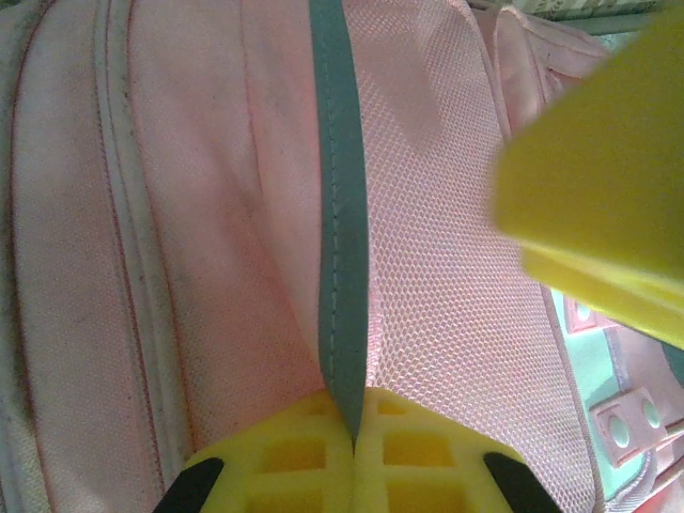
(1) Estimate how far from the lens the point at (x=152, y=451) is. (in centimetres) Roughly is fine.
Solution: 10 centimetres
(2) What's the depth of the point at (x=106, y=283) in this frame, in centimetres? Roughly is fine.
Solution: 10 centimetres
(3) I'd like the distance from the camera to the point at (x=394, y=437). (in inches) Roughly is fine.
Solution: 3 inches
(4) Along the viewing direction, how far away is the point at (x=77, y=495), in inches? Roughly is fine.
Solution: 4 inches
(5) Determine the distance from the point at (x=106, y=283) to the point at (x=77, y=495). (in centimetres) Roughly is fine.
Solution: 5 centimetres
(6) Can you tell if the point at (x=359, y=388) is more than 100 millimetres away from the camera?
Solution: no
